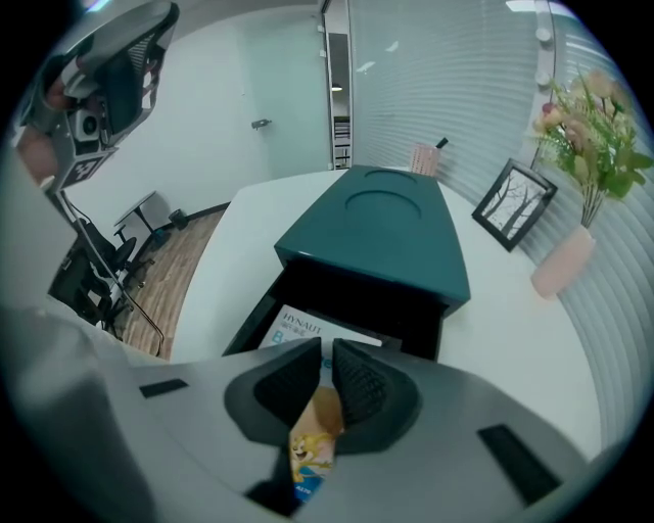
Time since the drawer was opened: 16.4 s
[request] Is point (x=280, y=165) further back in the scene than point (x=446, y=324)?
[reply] Yep
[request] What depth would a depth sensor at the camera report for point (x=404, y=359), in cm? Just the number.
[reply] 7.0
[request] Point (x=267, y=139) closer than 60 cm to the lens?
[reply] Nope
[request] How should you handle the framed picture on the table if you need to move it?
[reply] Grip the frame gently and keep it upright.
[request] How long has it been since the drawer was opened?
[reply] 16.4 seconds
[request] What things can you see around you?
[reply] I can see a teal box with an open drawer, a small package in my gripper, a framed picture, a vase of flowers, a white table and some black chairs.
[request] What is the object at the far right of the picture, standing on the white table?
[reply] It is a pink vase holding a bunch of flowers.
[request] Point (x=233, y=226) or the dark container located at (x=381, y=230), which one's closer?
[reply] dark container located at (x=381, y=230)
